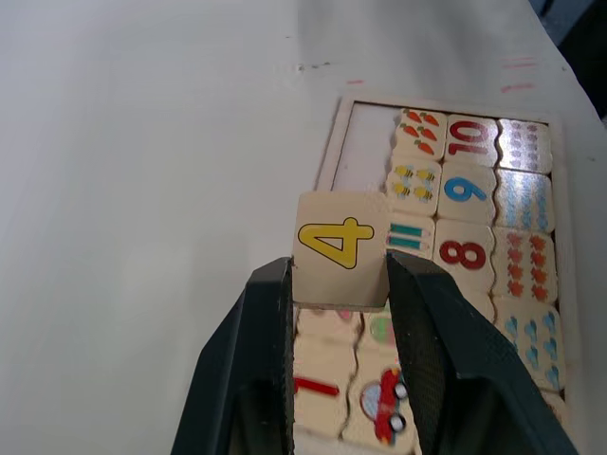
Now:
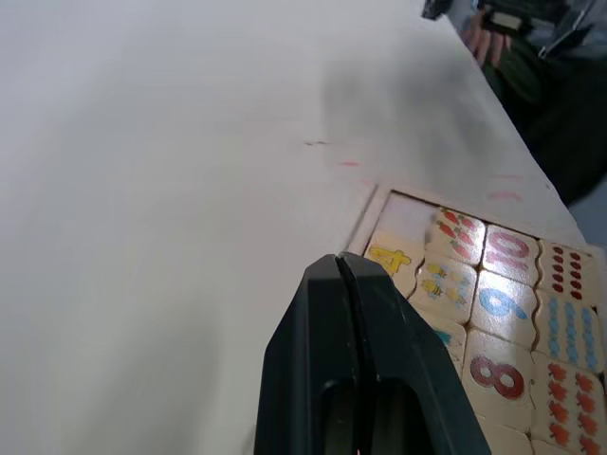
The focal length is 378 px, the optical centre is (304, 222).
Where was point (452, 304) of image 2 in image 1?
[420, 201]
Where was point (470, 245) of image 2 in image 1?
[434, 140]
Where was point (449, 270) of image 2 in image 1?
[415, 169]
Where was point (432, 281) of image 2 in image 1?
[401, 183]
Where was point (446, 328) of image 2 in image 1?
[416, 223]
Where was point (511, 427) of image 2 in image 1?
[475, 291]
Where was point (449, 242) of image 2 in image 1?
[413, 142]
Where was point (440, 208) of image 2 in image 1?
[403, 109]
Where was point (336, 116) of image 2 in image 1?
[288, 31]
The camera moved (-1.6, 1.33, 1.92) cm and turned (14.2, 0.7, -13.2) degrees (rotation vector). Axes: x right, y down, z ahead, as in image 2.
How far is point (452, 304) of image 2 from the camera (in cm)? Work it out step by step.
Same point in image 1: (420, 201)
Lens distortion: small
With the camera's turn undone = (420, 201) rotated by (-14.2, -0.7, 13.2) degrees = (409, 322)
Parallax in x = 409 − 452 = -43 px
Pixels from centre = 409 − 304 = 105 px
Depth = (focal length × move right − pixels from centre × move ahead) / parallax = (378 × (-1.6) − 105 × 1.92) / (-43) = (-604.8 − 201.6) / (-43) = -806.4 / (-43) = 18.8 cm
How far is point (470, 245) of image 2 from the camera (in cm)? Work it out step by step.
Same point in image 1: (434, 140)
Lens distortion: small
With the camera's turn undone = (434, 140) rotated by (-14.2, -0.7, 13.2) degrees = (432, 265)
Parallax in x = 432 − 470 = -38 px
Pixels from centre = 432 − 304 = 128 px
Depth = (focal length × move right − pixels from centre × move ahead) / parallax = (378 × (-1.6) − 128 × 1.92) / (-38) = (-604.8 − 245.76) / (-38) = -850.56 / (-38) = 22.4 cm
